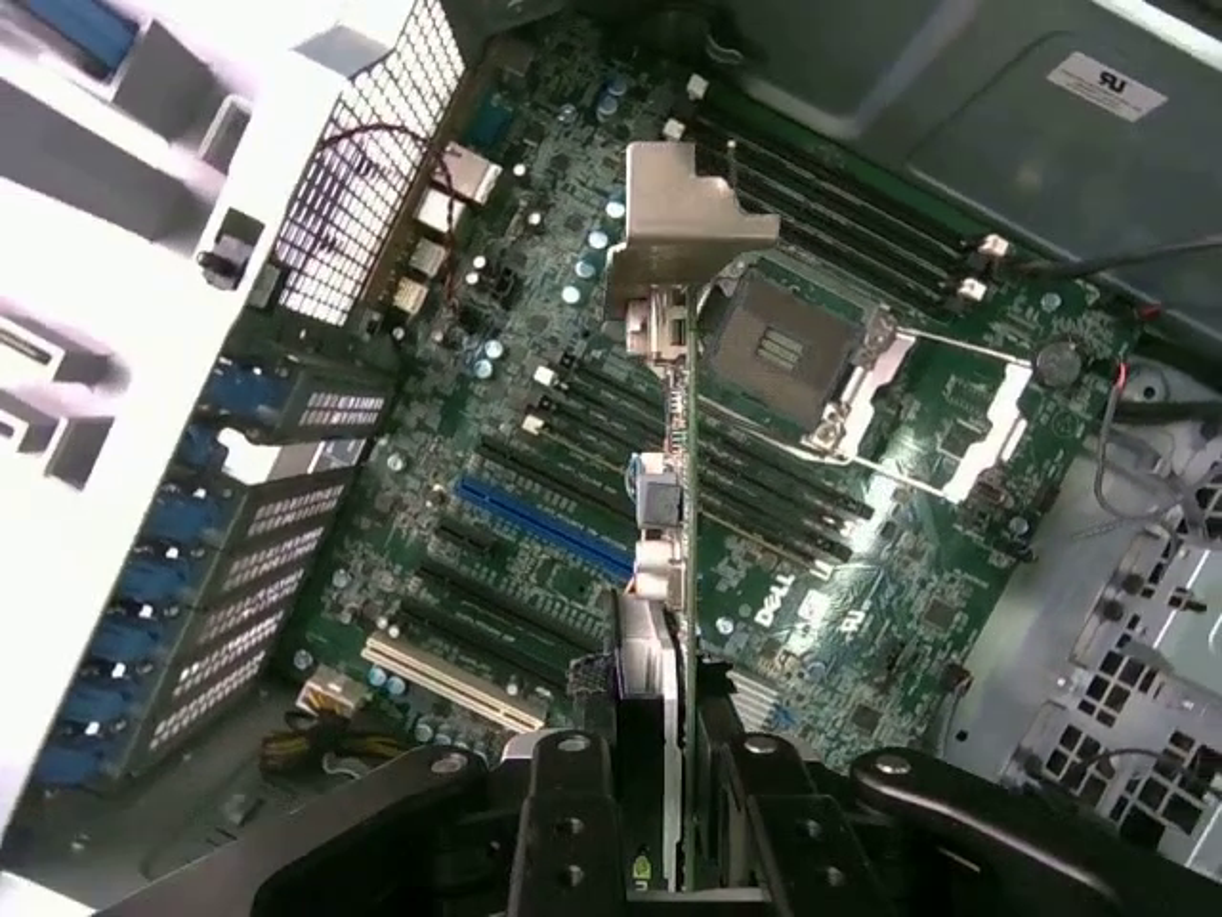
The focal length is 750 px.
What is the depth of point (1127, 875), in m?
0.08
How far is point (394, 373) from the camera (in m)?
0.32
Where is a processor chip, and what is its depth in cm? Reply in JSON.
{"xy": [778, 348], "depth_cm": 32.5}
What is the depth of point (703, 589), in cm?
33.3
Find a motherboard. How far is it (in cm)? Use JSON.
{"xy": [854, 572], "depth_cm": 33.2}
